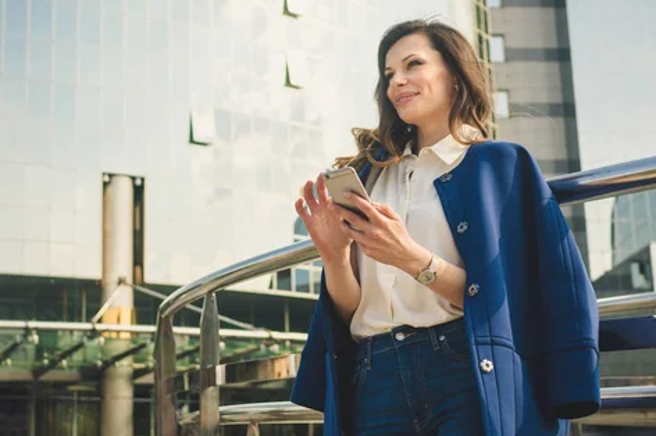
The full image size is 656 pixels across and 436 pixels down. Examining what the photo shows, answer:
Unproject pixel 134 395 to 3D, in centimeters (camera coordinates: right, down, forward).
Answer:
(-550, 503, 3090)

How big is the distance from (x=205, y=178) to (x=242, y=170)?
1.40 m

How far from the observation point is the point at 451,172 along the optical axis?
2478 mm

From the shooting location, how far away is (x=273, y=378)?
11.3 ft

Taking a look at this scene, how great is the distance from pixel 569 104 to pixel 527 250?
185ft

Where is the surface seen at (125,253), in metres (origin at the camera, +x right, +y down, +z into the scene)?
(-6.00, 1.05, 32.32)

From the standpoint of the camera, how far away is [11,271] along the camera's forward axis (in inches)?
1224

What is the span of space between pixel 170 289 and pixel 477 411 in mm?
31833

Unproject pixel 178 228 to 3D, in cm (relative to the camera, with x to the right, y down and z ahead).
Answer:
(-459, 32, 3344)

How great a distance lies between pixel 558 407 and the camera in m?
2.22

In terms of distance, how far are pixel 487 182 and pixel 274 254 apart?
43.9 inches

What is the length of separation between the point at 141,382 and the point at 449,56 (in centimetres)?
2927

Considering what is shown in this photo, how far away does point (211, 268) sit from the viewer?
34538mm

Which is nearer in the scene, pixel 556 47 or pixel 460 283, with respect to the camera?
pixel 460 283

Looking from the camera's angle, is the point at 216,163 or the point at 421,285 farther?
the point at 216,163

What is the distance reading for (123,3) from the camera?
34548mm

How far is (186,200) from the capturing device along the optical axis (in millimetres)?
33625

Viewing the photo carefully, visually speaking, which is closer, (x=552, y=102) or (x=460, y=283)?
(x=460, y=283)

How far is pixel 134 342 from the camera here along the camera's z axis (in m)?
30.7

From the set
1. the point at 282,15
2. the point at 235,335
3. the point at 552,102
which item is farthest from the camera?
the point at 552,102

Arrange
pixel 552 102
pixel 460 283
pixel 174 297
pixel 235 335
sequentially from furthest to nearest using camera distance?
1. pixel 552 102
2. pixel 235 335
3. pixel 174 297
4. pixel 460 283

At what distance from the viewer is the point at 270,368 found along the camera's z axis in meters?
3.43

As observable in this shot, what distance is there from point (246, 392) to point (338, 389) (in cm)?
2976
